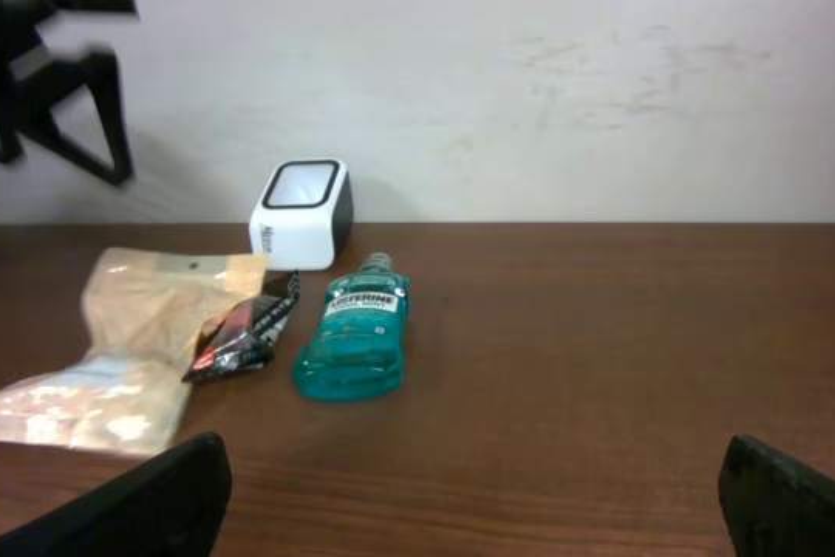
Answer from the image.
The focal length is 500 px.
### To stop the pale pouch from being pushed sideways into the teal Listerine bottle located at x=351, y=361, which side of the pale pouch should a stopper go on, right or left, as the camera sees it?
right

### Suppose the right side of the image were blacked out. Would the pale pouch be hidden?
no

